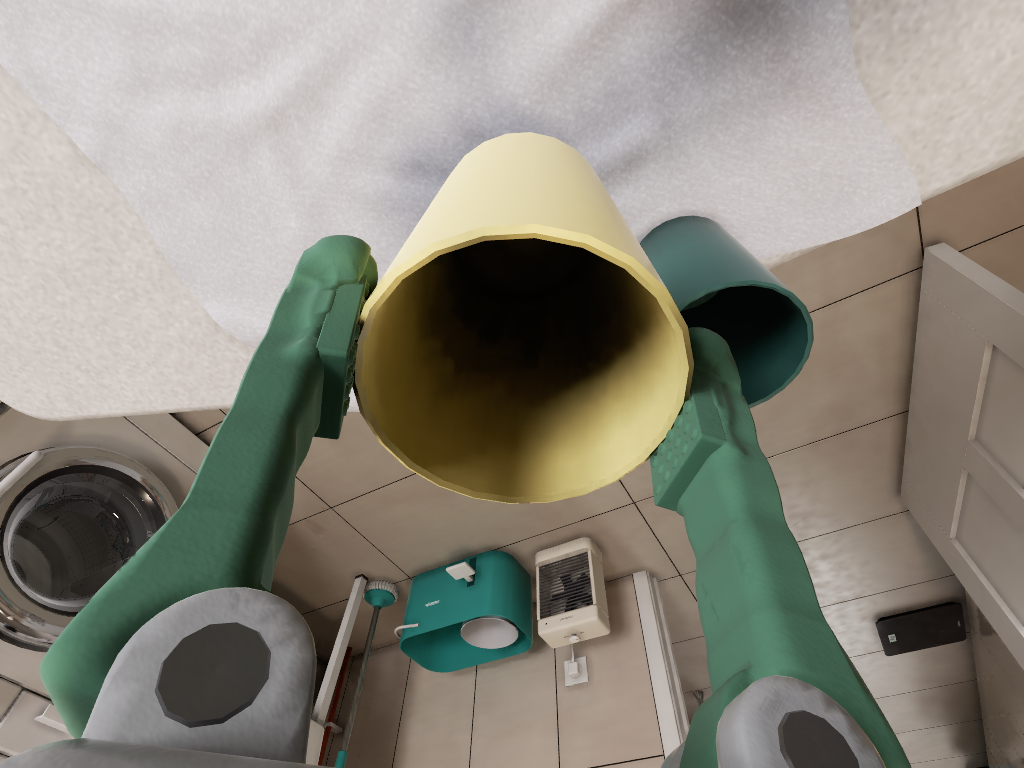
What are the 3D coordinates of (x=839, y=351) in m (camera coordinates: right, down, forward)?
(0.848, -0.084, 1.409)

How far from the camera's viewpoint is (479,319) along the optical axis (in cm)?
19.0

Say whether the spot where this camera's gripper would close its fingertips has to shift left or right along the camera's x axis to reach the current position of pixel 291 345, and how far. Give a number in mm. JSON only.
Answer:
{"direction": "left", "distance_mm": 40}

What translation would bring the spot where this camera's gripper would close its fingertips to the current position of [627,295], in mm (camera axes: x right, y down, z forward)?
(31, -14, 21)

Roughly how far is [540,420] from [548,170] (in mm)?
67

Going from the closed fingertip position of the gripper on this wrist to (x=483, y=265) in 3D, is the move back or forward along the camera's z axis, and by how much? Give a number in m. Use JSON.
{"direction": "forward", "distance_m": 0.067}

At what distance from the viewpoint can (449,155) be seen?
30.3 cm

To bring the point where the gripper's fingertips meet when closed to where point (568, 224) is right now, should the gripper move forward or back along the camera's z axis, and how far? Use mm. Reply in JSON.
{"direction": "back", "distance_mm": 37}

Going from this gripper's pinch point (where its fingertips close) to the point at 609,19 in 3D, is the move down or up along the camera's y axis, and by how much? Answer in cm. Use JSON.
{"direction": "up", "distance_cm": 16.5}

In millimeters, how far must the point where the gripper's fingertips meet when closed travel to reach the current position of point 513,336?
54

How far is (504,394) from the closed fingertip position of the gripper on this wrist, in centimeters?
3.3

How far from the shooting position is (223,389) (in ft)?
1.339

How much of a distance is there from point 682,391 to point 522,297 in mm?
106

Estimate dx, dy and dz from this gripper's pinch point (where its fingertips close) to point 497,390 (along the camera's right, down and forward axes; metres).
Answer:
(-0.006, 0.013, 0.030)

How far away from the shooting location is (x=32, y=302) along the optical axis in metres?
0.367

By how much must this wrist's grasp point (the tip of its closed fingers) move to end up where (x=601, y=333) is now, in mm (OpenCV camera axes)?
(26, -4, 33)

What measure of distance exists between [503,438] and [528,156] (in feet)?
0.249

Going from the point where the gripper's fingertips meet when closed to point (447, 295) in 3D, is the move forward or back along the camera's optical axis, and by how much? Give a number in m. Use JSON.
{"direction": "forward", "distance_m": 0.047}

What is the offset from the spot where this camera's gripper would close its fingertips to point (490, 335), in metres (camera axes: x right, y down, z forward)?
(-0.009, -0.005, 0.050)

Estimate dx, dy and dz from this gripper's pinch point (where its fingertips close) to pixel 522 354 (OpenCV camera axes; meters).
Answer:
(0.002, 0.002, 0.045)
